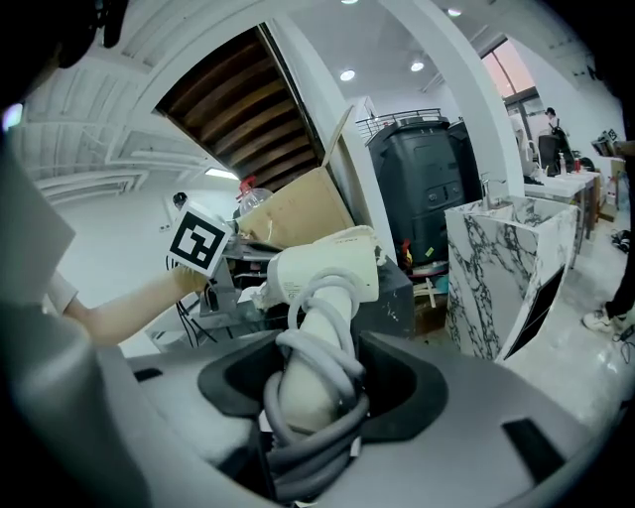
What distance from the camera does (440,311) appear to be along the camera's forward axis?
725 millimetres

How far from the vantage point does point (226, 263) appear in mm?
166

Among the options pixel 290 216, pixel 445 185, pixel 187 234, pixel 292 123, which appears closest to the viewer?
pixel 187 234

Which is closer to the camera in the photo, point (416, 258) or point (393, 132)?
point (393, 132)

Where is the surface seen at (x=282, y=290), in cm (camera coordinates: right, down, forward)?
(-3.6, 3.0, 13.8)

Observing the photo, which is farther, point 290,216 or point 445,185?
point 445,185

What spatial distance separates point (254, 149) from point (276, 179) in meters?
0.70

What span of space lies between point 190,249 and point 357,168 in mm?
832

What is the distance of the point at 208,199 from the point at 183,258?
3730 mm

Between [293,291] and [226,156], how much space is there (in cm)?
249.8

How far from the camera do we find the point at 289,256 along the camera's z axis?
0.455 ft

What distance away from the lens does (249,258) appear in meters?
0.19

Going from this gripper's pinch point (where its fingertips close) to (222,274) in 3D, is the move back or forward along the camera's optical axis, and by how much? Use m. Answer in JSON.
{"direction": "forward", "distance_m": 0.062}

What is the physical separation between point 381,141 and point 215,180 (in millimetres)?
3874

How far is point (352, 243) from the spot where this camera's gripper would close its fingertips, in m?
0.08

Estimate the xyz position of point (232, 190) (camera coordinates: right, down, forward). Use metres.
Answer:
(-2.373, -1.823, 3.518)

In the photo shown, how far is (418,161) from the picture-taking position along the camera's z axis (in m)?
0.70

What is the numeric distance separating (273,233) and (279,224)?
0.175 ft

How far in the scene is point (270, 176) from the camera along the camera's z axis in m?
2.17

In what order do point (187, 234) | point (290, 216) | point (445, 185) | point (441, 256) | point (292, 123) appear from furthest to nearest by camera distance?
point (292, 123), point (441, 256), point (445, 185), point (290, 216), point (187, 234)

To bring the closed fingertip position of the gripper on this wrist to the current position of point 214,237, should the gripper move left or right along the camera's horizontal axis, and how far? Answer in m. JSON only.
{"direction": "left", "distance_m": 0.115}

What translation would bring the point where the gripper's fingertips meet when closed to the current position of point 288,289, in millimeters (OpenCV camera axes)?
(-23, -24, 30)

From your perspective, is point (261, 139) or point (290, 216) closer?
point (290, 216)

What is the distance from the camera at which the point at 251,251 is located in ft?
0.69

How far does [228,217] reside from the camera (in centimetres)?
324.5

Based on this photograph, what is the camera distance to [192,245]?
0.14m

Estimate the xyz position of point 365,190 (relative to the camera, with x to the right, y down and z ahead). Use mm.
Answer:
(248, -377, 765)
